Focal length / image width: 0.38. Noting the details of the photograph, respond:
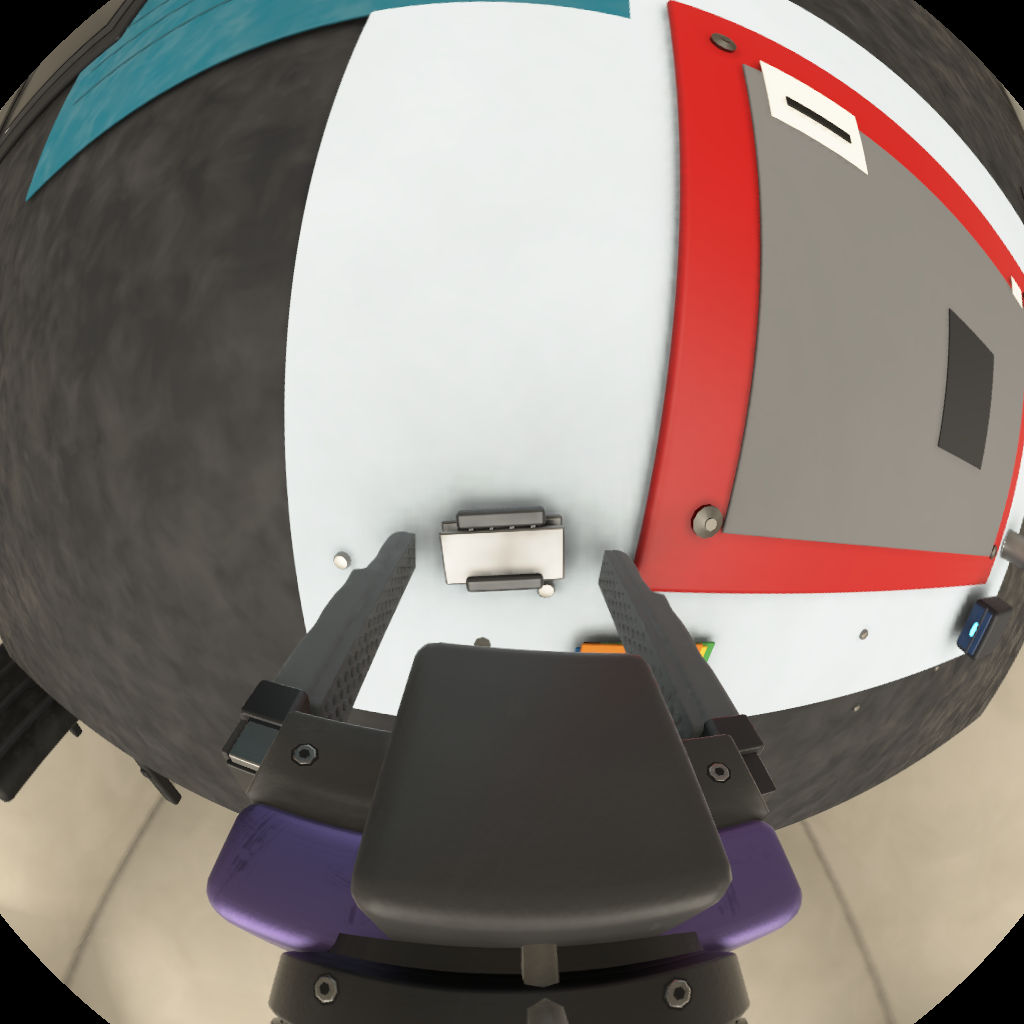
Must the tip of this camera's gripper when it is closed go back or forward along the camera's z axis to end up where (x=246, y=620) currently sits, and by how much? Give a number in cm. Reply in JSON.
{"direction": "forward", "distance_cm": 3.6}

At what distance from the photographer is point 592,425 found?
0.529 feet

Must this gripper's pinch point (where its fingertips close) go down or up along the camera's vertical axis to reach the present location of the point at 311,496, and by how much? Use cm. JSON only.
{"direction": "up", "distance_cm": 2.8}

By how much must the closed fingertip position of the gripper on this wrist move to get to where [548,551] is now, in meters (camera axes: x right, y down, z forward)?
(0.017, -0.003, 0.000)

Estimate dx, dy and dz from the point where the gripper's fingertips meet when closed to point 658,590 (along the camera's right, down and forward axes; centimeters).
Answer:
(7.2, 1.8, 1.1)

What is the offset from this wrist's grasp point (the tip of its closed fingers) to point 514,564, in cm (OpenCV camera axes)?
(0.2, 0.2, 0.2)

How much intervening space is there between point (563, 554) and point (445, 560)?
51 millimetres

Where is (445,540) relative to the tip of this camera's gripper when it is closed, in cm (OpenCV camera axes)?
(-2.7, -0.8, -0.2)

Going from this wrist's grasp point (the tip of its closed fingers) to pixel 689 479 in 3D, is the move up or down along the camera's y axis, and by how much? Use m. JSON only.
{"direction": "up", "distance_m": 0.035}

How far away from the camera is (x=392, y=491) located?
0.558 ft

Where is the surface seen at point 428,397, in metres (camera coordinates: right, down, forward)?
(-0.035, -0.048, 0.157)

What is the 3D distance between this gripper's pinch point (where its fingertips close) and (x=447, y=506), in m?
0.036

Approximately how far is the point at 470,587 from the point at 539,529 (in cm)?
3.9

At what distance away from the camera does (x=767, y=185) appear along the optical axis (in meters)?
0.111

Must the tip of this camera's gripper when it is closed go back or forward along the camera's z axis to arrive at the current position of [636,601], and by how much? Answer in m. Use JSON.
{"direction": "back", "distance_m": 0.042}

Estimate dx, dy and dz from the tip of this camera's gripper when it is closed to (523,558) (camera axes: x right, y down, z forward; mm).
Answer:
(6, 0, 2)

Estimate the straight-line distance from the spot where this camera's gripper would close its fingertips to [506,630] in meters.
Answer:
0.048

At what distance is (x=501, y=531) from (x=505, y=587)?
2.5 cm

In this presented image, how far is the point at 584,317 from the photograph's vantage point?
146 mm

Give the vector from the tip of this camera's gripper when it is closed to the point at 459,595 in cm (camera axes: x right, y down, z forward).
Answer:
(-2.4, 2.0, 2.0)
